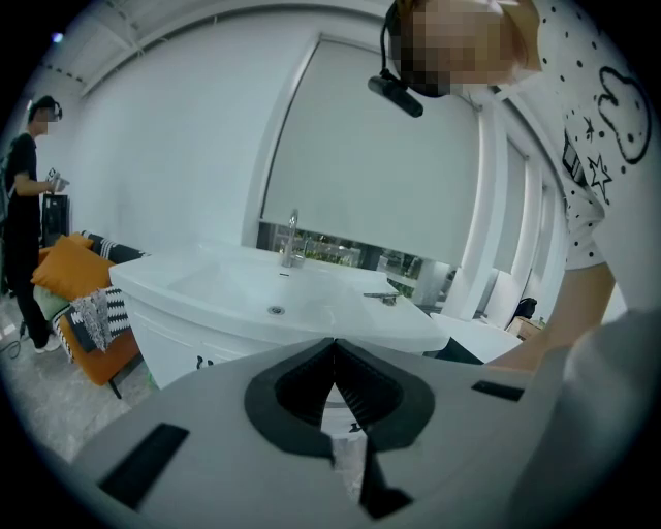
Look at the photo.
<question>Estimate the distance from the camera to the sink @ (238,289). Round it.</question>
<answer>0.59 meters.</answer>
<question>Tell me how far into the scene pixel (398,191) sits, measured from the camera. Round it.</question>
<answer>0.88 meters.</answer>
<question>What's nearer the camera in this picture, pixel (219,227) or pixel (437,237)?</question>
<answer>Pixel (219,227).</answer>
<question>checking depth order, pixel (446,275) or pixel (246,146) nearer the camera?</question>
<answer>Pixel (246,146).</answer>
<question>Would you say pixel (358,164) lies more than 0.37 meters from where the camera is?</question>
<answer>Yes.</answer>
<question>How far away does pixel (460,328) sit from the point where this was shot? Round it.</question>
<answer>0.77 meters.</answer>
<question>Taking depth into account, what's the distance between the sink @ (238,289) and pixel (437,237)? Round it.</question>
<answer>1.24 meters.</answer>
